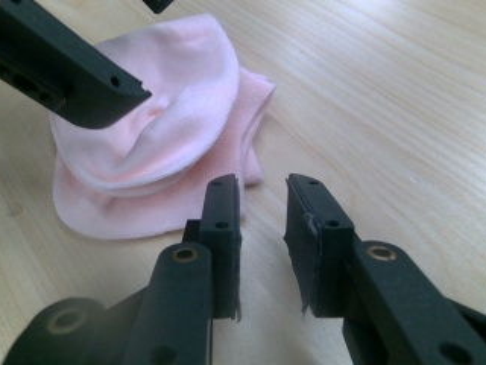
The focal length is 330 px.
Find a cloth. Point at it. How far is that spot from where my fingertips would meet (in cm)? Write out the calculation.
Where the fingertips would meet: at (259, 201), depth ≈ 11.2 cm
Cloth: at (135, 168), depth ≈ 11.2 cm
Forward = object depth - fingertip depth = 11.2 - 11.2 = 0.0 cm
Right of the fingertips ≈ -4.2 cm
Down from the fingertips ≈ -1.1 cm
Distance = √(forward² + right² + down²) = √(0.0² + (-4.2)² + (-1.1)²) = 4.3 cm
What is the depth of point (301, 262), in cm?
8.1
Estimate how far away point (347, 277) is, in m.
0.07
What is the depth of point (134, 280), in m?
0.11
